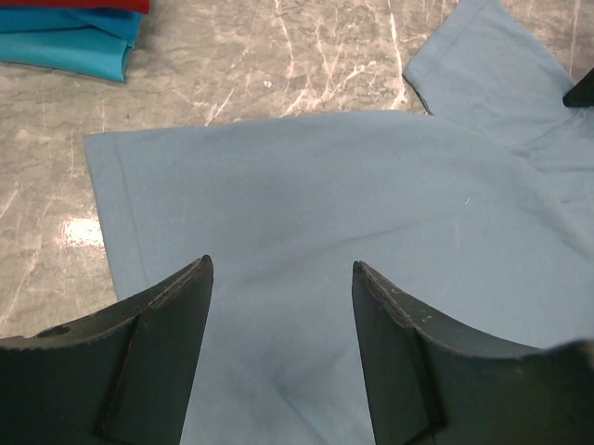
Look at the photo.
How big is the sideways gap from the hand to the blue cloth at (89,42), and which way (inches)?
left: 6.2 inches
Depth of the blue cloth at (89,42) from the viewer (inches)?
11.0 inches
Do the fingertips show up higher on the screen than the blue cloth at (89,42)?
no
